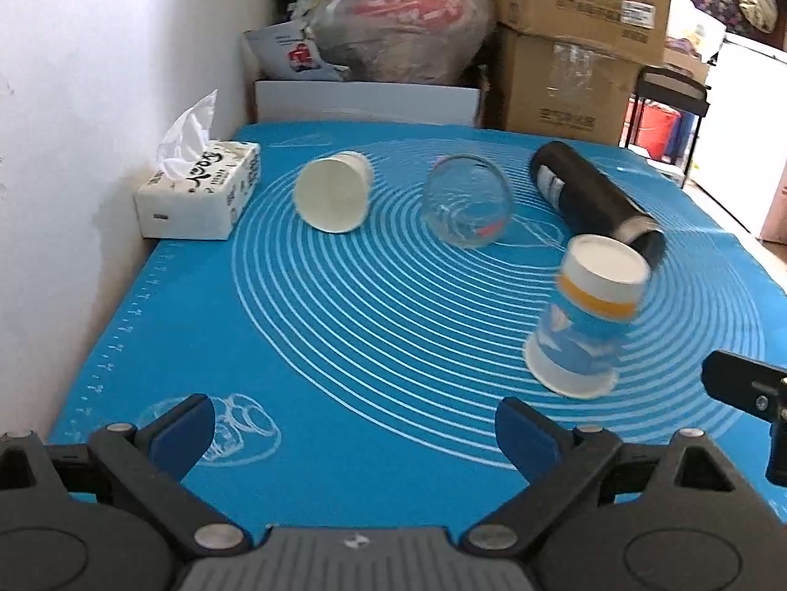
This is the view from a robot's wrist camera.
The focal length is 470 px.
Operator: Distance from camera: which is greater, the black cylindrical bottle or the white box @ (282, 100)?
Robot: The more distant is the white box.
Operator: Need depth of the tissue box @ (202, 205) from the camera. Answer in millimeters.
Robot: Somewhere near 387mm.
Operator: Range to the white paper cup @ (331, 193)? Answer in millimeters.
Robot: I'd estimate 405mm.
